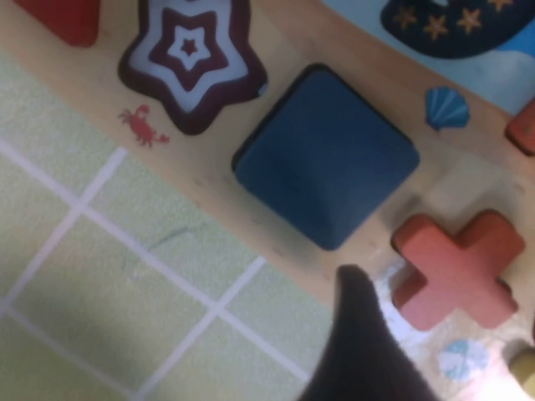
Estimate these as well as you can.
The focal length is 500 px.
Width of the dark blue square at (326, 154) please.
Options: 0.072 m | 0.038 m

0.038 m

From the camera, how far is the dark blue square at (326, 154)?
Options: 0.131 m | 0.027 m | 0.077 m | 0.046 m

0.131 m

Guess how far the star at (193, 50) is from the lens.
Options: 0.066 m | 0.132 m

0.132 m

